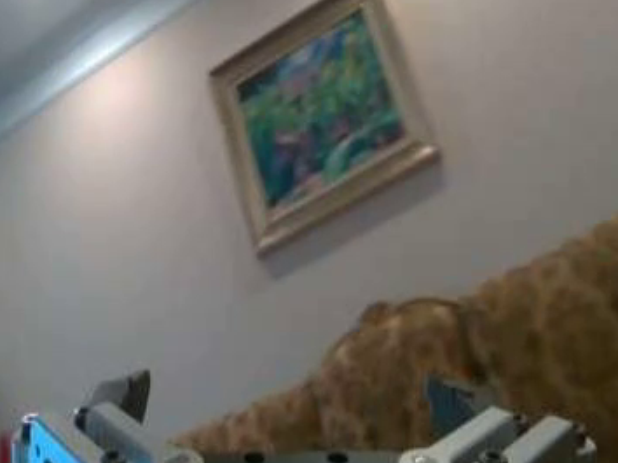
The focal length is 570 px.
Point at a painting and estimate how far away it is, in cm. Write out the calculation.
Position in the image: (323, 110)
Edges: (231, 160), (406, 62)
Apparent size = sqrt((406 - 231)^2 + (160 - 62)^2) = 201 px
Real size: about 76.8 cm
Distance = focal length * real size / apparent size = 570 * 76.8 / 201 = 217.8 cm
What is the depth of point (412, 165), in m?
2.182
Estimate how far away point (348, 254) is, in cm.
222.9
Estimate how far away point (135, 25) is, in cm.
263.0
